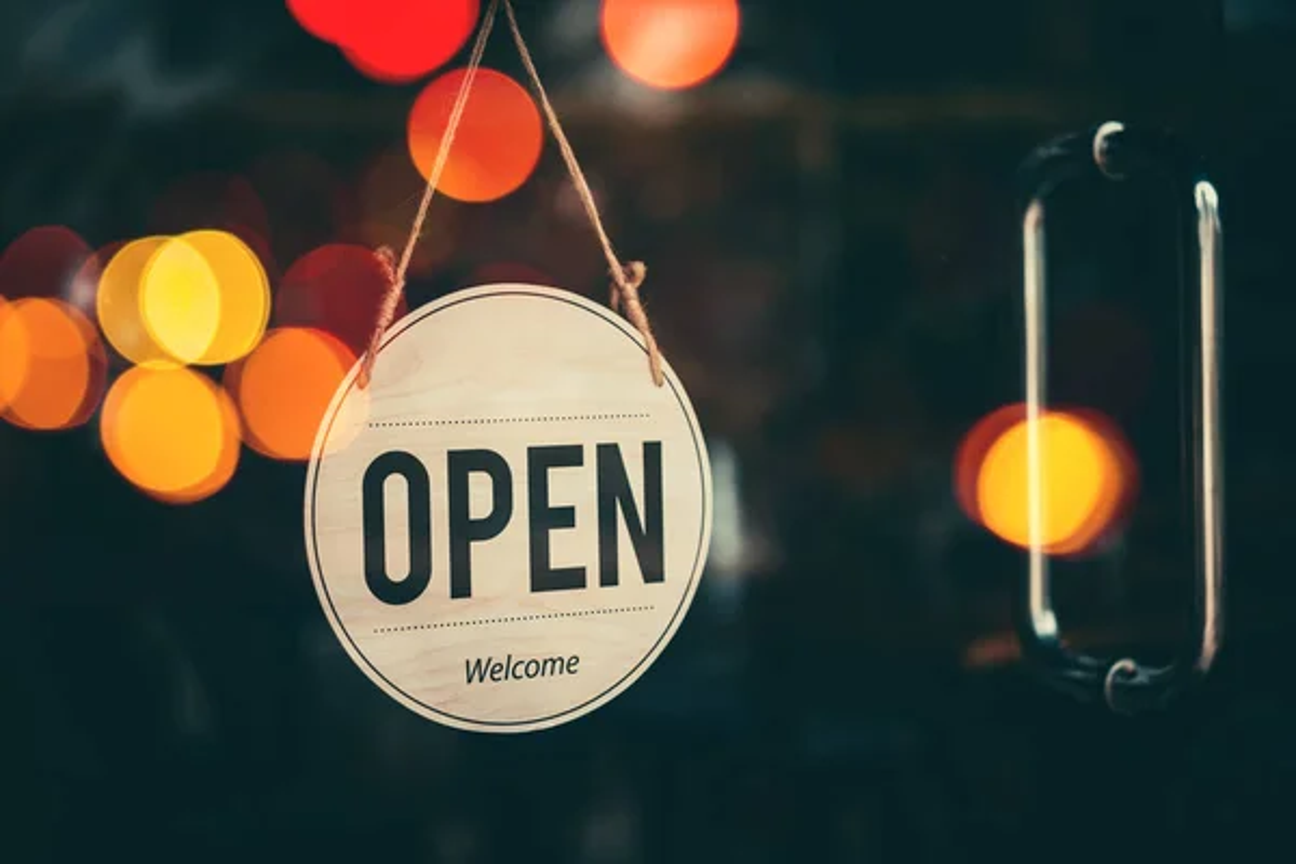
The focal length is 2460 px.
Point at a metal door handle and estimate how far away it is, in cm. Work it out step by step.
Position in the image: (1208, 456)
Edges: (1117, 124), (1130, 711)
Apparent size = √((1130 − 1117)² + (711 − 124)²) = 587 px
Real size ≈ 29.5 cm
Distance from the camera = focal length × real size ÷ apparent size = 2460 × 29.5 ÷ 587 = 123.6 cm
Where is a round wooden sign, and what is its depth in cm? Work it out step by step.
Position in the image: (508, 510)
Edges: (478, 726), (538, 290)
Apparent size = √((538 − 478)² + (726 − 290)²) = 440 px
Real size ≈ 20.3 cm
Distance from the camera = focal length × real size ÷ apparent size = 2460 × 20.3 ÷ 440 = 113.5 cm
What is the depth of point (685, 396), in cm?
116.8
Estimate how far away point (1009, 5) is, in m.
1.222
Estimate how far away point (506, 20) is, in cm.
113.7
